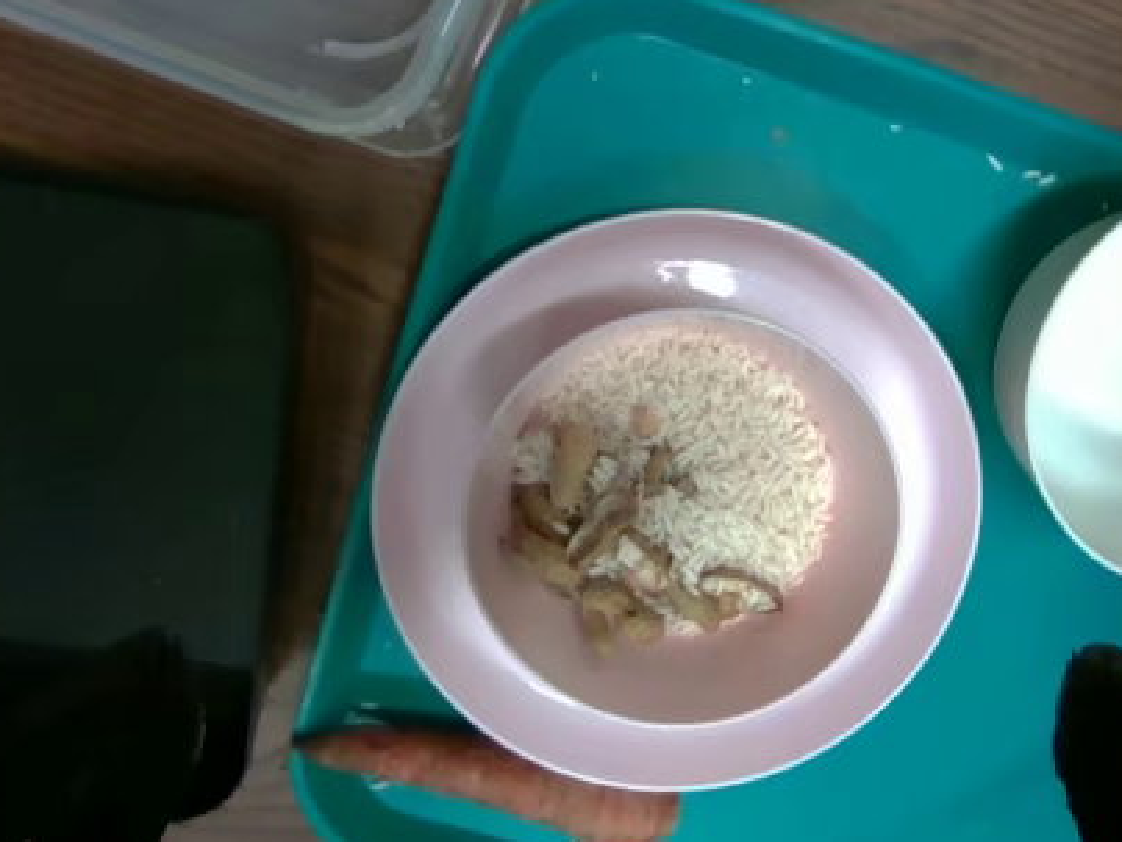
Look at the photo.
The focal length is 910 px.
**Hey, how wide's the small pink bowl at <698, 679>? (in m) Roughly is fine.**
0.12 metres

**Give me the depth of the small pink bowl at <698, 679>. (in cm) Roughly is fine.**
27 centimetres

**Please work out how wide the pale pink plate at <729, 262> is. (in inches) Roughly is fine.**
7 inches

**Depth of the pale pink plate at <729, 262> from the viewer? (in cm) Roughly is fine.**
27 centimetres

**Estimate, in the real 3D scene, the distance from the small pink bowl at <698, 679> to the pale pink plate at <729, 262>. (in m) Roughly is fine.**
0.13 metres

